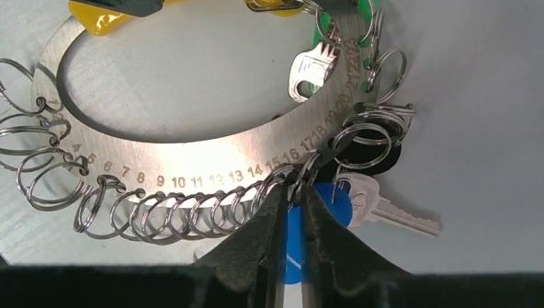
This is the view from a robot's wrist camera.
Query: Has the surface at x=487, y=199 got more than 100 mm of space between it and the camera?
Result: Yep
Query: What distance separates the surface at x=21, y=149 from the camera?
Result: 164 mm
Query: How far apart are the surface at x=346, y=21 and the surface at x=413, y=10 in real space, point to point?
Result: 29 mm
Query: Where along the depth axis is the surface at x=379, y=248, counting from the camera?
Result: 167 mm
Query: How far is the surface at x=346, y=21 from me, looking through this camera?
Result: 139 mm
Query: What's the depth of the surface at x=357, y=94 in this frame?
Result: 145 mm
